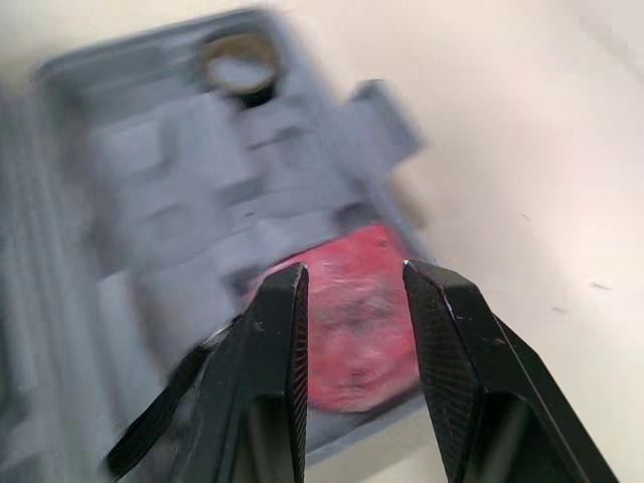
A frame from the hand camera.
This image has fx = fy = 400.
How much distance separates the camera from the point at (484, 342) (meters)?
0.064 metres
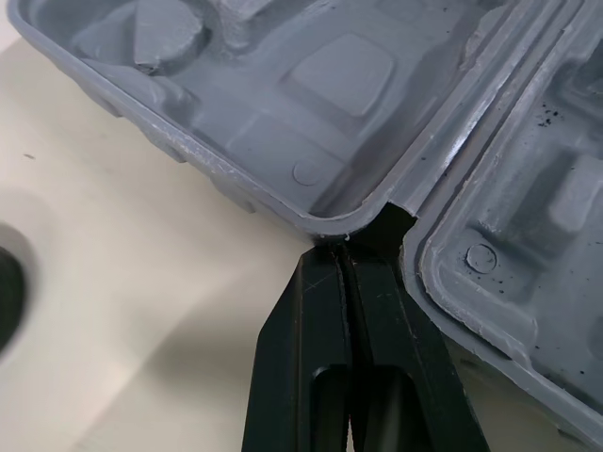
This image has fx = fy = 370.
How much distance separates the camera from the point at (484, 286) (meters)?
0.095 metres
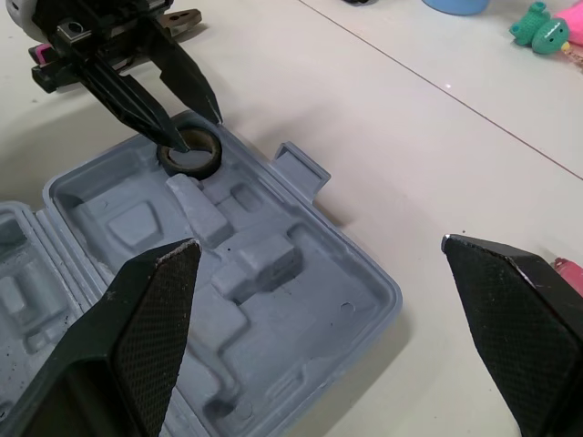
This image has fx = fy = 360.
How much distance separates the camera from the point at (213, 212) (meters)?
0.221 metres
